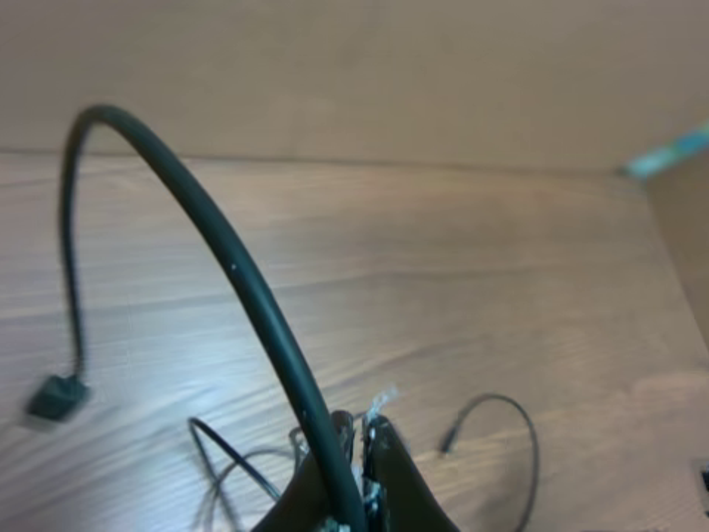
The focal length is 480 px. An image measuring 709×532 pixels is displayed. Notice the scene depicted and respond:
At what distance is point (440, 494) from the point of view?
54.1 cm

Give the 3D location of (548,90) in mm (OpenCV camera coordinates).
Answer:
(238, -215, 581)

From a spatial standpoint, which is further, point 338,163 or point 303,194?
point 338,163

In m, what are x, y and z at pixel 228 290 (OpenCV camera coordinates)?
(-0.135, 0.026, 0.516)

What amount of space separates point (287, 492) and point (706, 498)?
1.392ft

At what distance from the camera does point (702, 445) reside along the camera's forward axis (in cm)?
76.9

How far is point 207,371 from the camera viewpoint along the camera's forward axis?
0.48 metres

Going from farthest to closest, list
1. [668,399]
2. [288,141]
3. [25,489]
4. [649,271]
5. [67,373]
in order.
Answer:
[649,271]
[668,399]
[288,141]
[67,373]
[25,489]

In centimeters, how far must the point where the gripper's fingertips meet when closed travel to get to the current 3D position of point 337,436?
1.8

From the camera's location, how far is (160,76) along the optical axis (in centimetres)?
41.7

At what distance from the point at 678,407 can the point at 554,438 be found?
0.981 ft

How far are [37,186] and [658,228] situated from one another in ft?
3.34

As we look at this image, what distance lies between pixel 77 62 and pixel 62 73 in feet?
0.06

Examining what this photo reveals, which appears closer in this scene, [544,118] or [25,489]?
[25,489]

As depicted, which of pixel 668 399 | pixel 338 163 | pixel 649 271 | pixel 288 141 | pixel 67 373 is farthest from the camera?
pixel 649 271

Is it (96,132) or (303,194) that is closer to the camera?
(96,132)

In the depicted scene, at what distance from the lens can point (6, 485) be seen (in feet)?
1.26

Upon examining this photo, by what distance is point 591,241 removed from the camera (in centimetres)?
82.0

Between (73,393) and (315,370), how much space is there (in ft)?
0.75

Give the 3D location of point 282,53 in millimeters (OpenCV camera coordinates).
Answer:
(-63, -188, 425)

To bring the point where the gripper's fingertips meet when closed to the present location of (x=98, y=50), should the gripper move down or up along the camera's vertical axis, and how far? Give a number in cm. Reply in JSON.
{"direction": "up", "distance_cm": 20.2}

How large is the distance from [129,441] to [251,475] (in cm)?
11.7

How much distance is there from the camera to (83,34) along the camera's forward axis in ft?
1.18

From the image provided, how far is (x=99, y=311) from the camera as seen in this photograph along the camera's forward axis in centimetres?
45.5

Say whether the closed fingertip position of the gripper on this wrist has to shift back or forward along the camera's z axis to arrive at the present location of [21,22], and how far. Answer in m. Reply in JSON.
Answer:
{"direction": "forward", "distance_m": 0.244}

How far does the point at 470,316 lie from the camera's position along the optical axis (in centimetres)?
64.7

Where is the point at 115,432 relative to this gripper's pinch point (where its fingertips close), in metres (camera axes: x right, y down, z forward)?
(-0.213, 0.114, 0.332)
